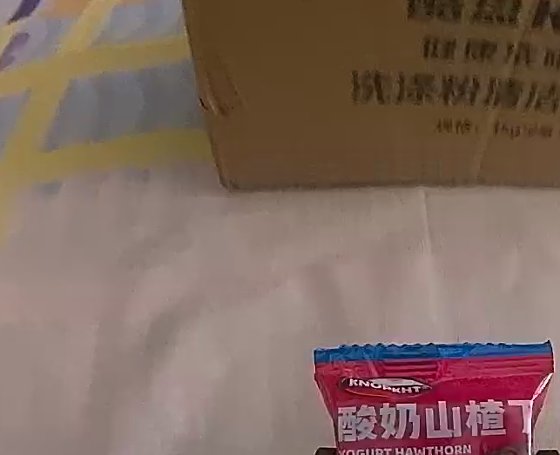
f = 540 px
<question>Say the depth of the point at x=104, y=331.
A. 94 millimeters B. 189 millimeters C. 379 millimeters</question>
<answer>B. 189 millimeters</answer>
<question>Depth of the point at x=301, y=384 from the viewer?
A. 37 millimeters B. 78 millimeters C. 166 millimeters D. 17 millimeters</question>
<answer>C. 166 millimeters</answer>
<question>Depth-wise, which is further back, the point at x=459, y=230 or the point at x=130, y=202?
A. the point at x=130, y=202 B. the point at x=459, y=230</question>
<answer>A. the point at x=130, y=202</answer>
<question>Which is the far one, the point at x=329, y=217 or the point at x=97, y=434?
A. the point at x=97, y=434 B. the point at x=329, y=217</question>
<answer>B. the point at x=329, y=217</answer>
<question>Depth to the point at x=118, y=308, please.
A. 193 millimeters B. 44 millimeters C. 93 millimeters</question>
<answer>A. 193 millimeters</answer>
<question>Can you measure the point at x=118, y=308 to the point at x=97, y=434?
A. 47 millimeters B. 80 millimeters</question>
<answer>A. 47 millimeters</answer>
